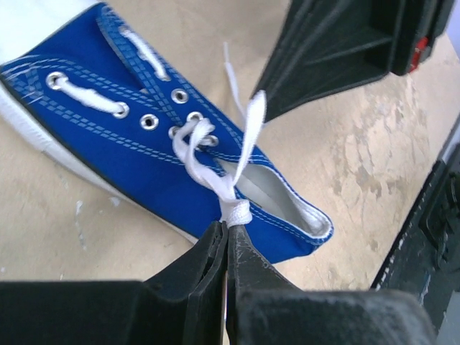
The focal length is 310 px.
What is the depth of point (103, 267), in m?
0.192
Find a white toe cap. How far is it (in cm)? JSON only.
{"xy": [12, 23], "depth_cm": 15.4}
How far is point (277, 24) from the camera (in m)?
0.316
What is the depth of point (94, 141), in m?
0.173
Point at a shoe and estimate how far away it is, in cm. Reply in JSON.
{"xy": [75, 80], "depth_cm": 16.6}
